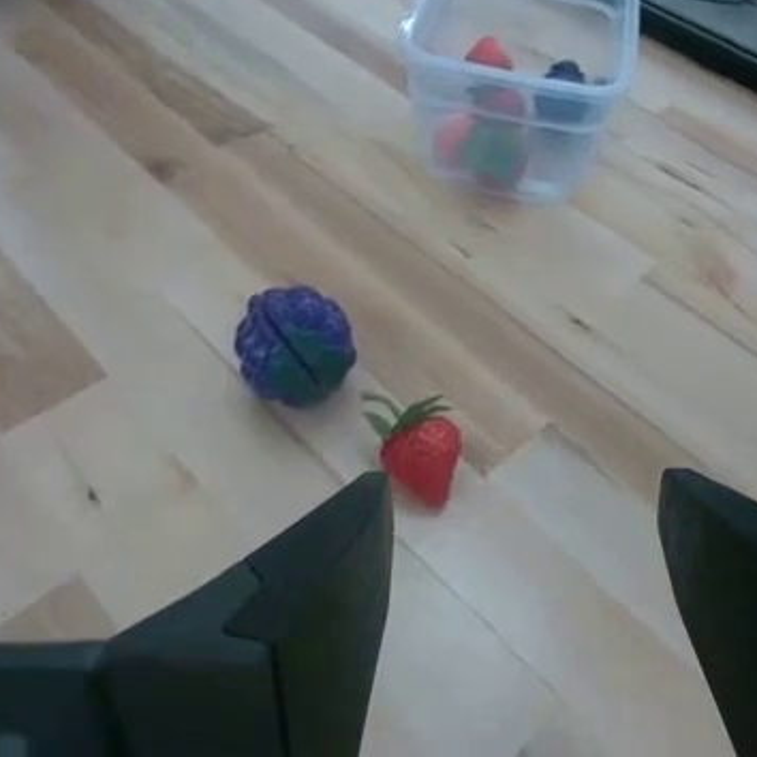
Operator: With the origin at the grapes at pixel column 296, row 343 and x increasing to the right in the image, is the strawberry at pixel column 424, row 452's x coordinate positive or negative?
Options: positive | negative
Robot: positive
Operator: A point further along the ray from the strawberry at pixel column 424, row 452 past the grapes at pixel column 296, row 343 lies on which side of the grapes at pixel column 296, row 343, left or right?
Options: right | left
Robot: left
